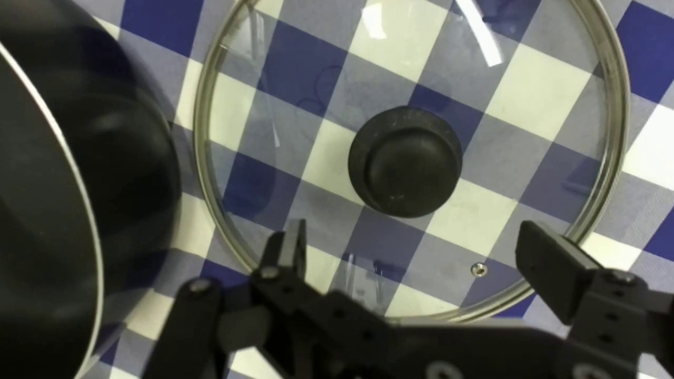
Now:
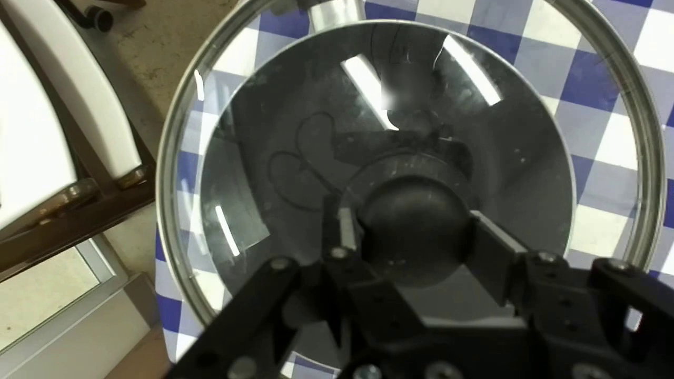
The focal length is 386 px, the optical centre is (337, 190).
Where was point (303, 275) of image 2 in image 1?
on the gripper
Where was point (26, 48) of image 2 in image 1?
out of view
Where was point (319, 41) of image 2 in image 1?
out of view
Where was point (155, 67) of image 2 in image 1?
out of view
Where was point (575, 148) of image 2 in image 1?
[270, 154]
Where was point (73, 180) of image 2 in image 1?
out of view
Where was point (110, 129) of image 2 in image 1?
out of view
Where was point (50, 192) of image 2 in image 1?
out of view
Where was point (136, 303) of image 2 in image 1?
out of view
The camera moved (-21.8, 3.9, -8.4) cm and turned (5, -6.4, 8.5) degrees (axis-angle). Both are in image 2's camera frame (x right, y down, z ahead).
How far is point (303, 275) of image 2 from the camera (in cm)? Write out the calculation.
In image 1: it moves with the camera, so can't triangulate
Depth: about 12.2 cm
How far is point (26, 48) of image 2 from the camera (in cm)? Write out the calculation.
In image 1: out of view, so can't triangulate
Depth: about 64.1 cm
